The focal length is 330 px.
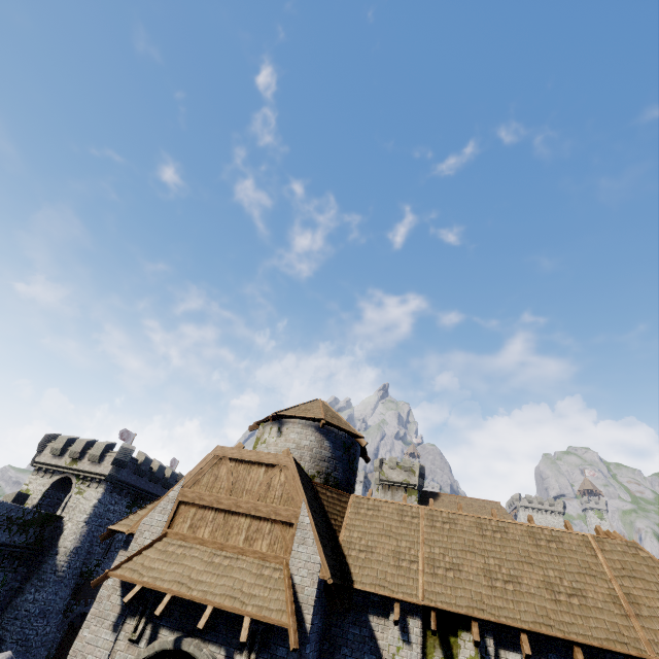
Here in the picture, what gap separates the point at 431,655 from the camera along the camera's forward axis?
32.8ft

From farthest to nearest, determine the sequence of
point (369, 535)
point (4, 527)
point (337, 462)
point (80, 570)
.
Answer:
point (80, 570)
point (4, 527)
point (337, 462)
point (369, 535)

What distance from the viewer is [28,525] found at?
90.0 feet

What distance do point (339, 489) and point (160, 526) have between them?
23.8 ft

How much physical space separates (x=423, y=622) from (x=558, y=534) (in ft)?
19.9

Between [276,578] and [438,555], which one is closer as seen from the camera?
[276,578]

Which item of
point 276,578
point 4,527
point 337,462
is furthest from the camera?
point 4,527

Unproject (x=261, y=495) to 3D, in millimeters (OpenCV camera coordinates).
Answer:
(-2291, 5563, 11023)

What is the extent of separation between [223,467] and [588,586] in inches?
496

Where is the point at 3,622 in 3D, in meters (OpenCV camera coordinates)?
(-24.82, 22.31, 25.09)

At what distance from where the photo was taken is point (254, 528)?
34.2 feet

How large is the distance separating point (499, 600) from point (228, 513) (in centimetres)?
904

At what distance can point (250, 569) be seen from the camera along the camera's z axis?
9516 millimetres

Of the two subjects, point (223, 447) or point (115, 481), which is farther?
point (115, 481)

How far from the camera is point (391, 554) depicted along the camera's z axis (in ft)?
39.2

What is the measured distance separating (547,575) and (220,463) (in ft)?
38.5

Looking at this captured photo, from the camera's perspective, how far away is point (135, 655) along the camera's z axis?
8961 millimetres

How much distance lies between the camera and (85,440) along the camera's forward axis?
33.9 m

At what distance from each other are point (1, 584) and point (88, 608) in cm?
753

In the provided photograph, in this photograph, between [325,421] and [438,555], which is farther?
[325,421]

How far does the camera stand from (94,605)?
1249cm

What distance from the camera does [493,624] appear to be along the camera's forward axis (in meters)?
9.81

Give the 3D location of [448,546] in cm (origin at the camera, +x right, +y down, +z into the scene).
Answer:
(437, 797, 1211)
